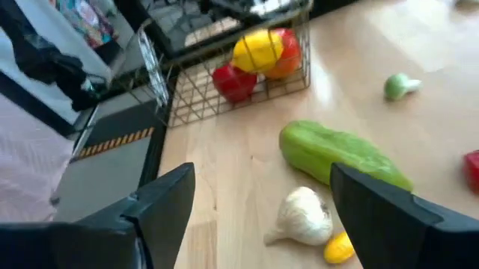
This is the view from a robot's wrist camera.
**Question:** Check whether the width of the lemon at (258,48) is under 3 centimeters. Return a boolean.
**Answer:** False

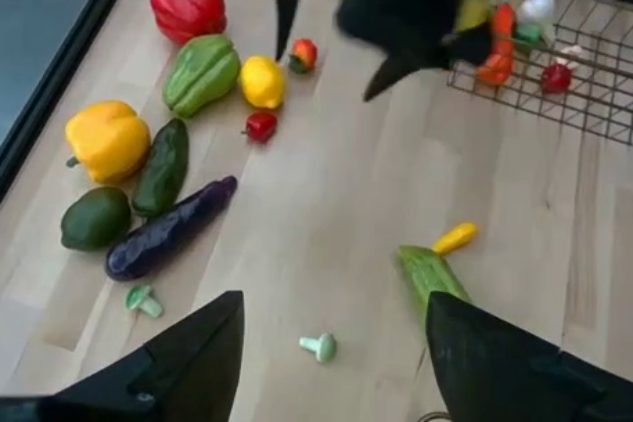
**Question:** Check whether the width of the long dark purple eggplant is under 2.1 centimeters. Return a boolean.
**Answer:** False

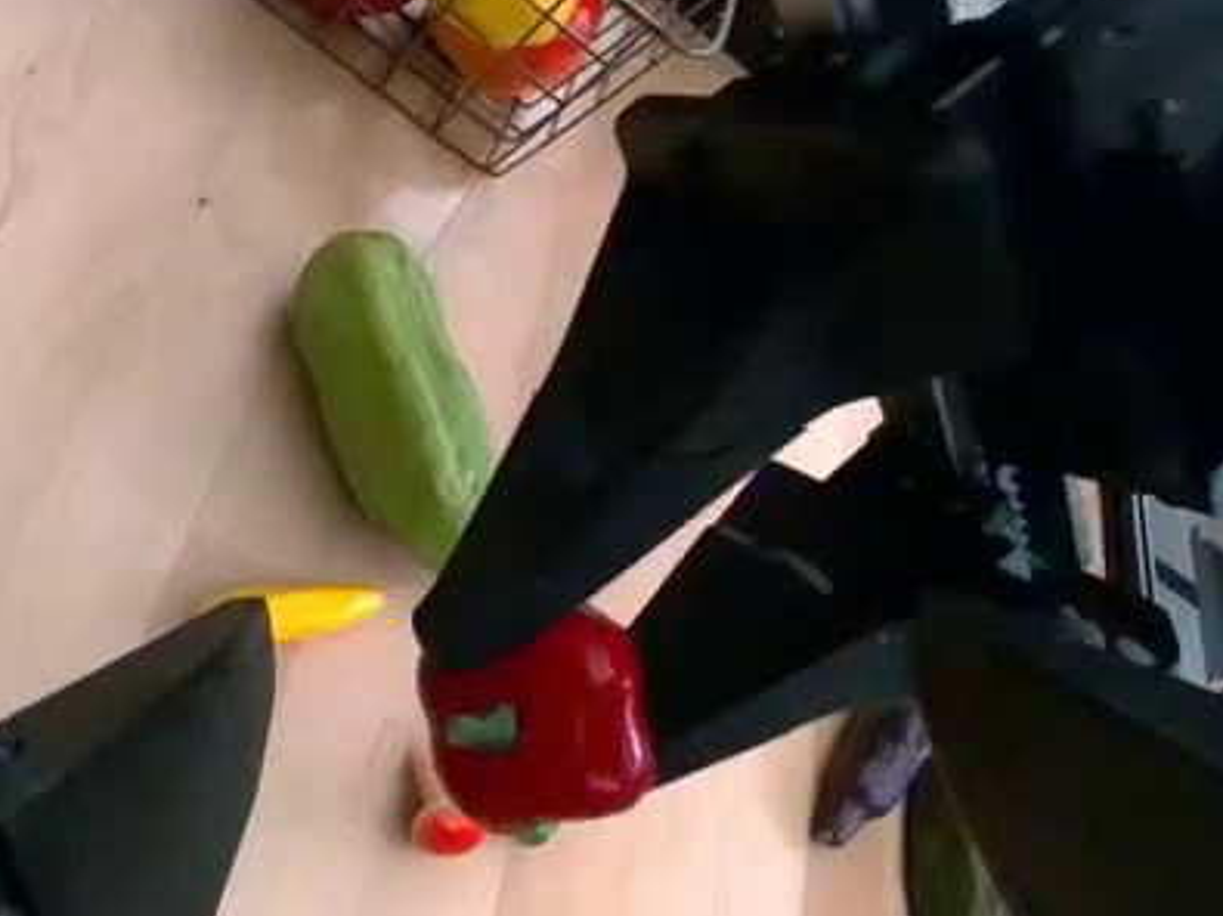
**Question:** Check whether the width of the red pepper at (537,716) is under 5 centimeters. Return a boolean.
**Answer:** True

